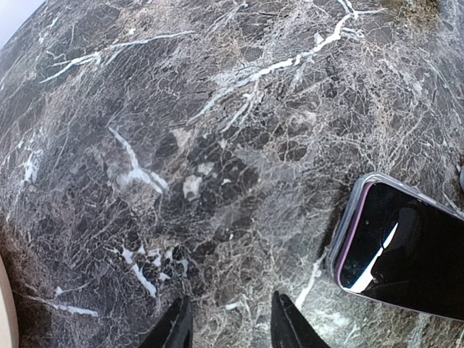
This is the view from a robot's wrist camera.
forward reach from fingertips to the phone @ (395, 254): 1.3 inches
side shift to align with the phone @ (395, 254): Right by 4.0 inches
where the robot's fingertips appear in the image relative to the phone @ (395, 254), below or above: Below
